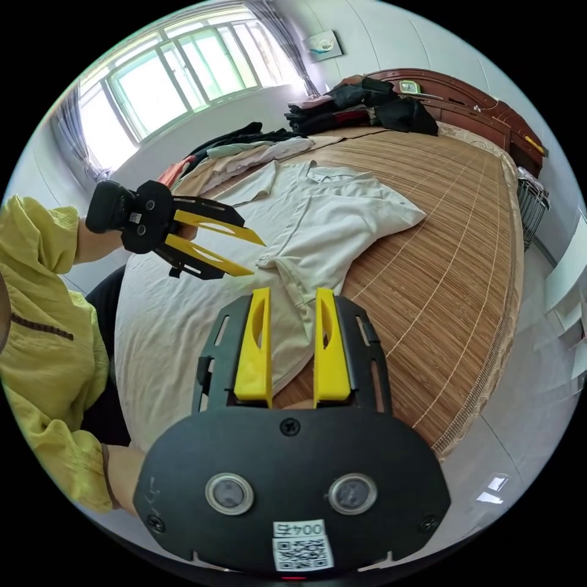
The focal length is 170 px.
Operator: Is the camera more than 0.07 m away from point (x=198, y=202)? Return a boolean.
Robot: True
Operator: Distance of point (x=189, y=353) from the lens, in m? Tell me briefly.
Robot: The image puts point (x=189, y=353) at a depth of 0.192 m.
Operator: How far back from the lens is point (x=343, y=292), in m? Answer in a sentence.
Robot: From where the picture was taken, point (x=343, y=292) is about 0.188 m away.
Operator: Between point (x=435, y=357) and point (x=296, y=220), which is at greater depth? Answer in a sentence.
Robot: Of point (x=435, y=357) and point (x=296, y=220), the camera is farther from point (x=296, y=220).
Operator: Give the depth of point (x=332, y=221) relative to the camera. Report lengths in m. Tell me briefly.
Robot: Point (x=332, y=221) has a depth from the camera of 0.246 m.
